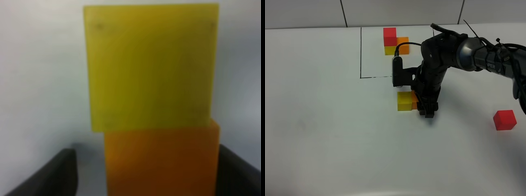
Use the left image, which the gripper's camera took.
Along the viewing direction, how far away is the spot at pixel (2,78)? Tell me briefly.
Roughly 111 millimetres from the viewpoint.
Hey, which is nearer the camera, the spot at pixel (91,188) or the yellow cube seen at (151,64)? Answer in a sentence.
I'd say the yellow cube seen at (151,64).
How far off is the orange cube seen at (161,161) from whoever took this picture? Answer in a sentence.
It's 91 millimetres away.
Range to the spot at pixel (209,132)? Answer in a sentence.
It's 89 millimetres away.
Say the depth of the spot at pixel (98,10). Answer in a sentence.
The camera is 77 millimetres from the spot at pixel (98,10).
